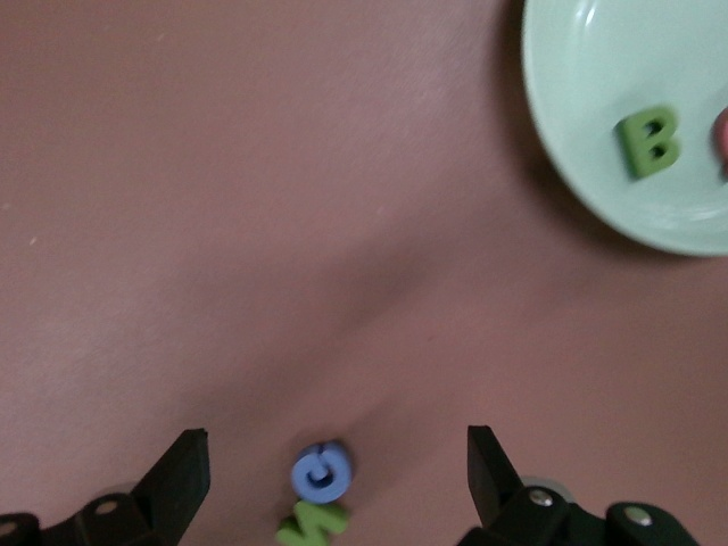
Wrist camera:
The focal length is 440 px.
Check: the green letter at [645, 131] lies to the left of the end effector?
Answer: no
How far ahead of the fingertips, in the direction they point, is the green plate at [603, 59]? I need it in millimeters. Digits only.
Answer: 68
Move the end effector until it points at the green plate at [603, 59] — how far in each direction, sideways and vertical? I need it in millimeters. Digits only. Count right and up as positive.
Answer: (128, 159)
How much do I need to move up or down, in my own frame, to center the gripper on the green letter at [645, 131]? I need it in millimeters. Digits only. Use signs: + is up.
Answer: 124
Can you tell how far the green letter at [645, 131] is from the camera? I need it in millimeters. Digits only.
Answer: 217
